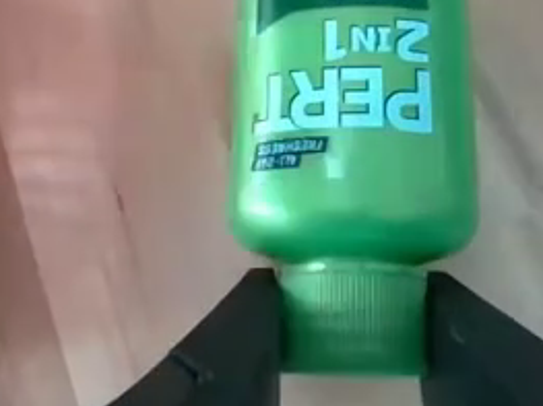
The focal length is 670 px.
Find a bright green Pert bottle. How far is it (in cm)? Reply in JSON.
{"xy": [354, 139], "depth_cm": 8.9}
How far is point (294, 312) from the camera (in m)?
0.091
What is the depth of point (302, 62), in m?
0.092
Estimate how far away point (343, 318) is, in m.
0.089
